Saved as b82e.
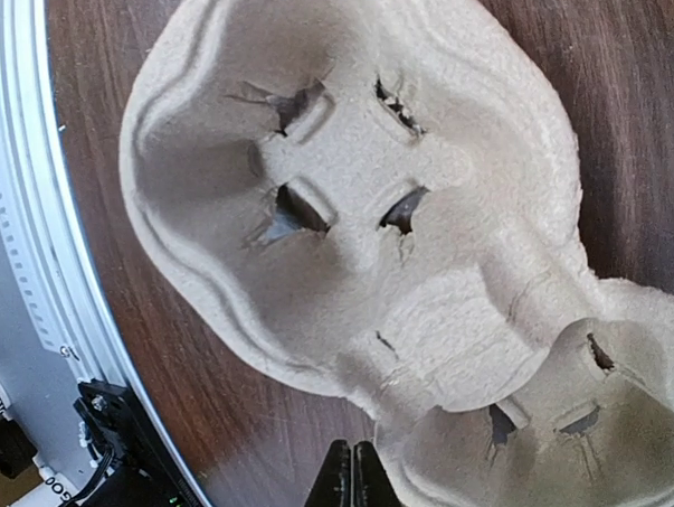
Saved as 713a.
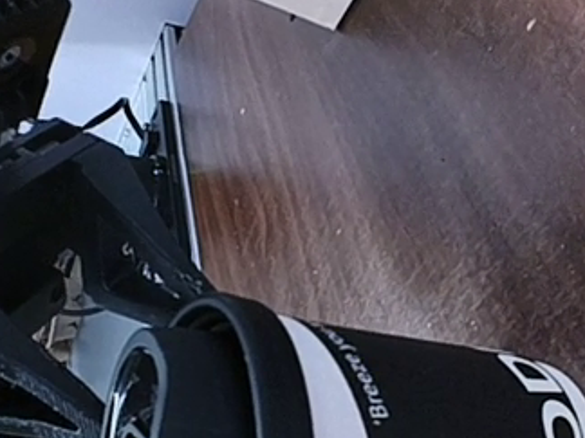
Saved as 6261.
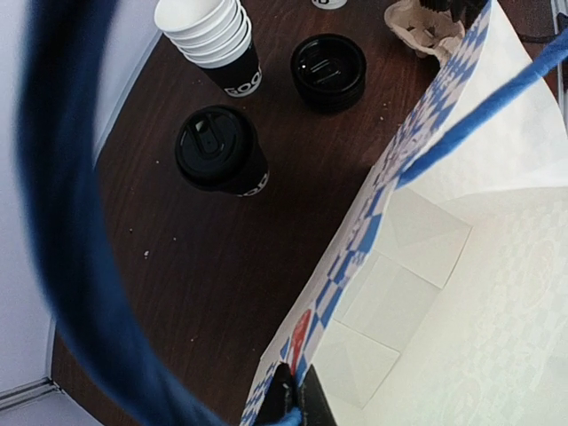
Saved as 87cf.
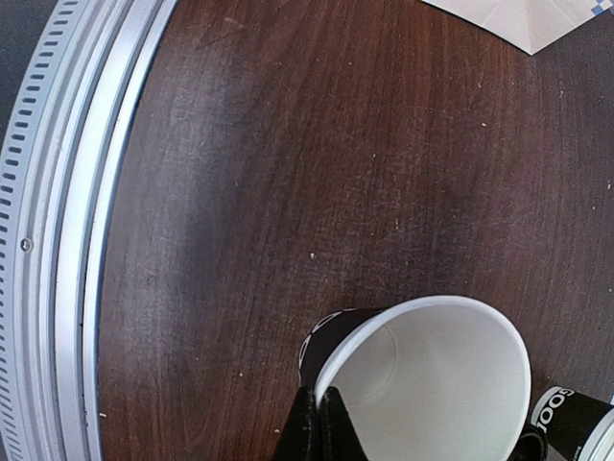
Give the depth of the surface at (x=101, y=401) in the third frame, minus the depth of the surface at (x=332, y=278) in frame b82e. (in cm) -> 27.4 cm
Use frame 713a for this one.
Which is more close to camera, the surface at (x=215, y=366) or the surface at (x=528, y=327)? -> the surface at (x=215, y=366)
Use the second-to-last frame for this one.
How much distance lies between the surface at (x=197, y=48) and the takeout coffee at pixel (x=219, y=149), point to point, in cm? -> 12.2 cm
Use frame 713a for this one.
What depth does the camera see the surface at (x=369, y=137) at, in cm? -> 28.1 cm
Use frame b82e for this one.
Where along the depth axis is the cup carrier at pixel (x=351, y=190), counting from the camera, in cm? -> 12.0 cm
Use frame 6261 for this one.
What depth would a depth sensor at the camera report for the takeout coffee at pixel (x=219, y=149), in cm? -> 26.9 cm
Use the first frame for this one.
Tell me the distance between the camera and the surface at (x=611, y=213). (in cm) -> 9.6 cm
